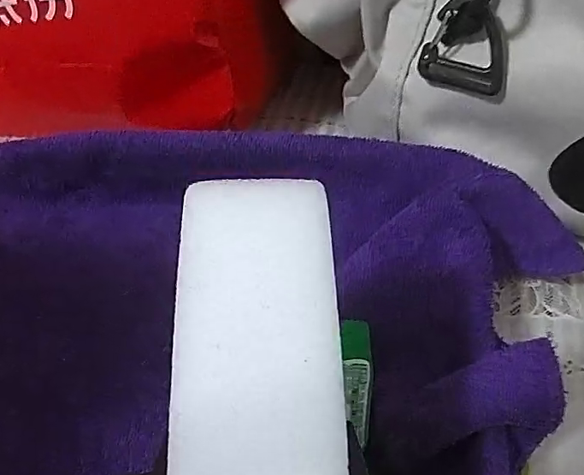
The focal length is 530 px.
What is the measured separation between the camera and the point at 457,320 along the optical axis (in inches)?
5.97

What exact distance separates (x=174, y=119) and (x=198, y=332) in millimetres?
171

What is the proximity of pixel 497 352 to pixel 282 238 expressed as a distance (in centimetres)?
7.3

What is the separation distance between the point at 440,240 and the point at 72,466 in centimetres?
14.4

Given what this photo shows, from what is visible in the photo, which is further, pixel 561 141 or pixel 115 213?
pixel 115 213

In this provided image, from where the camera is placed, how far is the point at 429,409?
13.4 cm

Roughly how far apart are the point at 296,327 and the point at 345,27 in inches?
6.49

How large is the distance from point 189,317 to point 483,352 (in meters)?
0.088

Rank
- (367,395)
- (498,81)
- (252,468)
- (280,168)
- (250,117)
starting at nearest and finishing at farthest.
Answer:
1. (252,468)
2. (367,395)
3. (498,81)
4. (280,168)
5. (250,117)

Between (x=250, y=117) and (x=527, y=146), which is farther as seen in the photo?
(x=250, y=117)

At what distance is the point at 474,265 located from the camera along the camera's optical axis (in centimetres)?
16.2

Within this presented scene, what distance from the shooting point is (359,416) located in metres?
0.146

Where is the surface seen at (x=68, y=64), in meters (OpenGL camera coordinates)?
(-0.104, 0.085, -0.227)

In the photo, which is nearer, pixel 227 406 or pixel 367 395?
pixel 227 406

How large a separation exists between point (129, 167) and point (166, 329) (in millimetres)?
72

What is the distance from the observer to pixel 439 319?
15.6cm

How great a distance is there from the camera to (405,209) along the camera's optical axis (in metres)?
0.182

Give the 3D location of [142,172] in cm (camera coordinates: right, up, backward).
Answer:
(-6.2, 2.8, -21.3)

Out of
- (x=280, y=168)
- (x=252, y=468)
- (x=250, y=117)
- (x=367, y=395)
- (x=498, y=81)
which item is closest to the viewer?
(x=252, y=468)

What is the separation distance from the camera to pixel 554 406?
0.120m

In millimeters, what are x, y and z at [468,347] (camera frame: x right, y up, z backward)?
(51, -31, -143)

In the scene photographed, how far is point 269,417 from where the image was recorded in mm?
83

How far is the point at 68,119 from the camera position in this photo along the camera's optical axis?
253mm
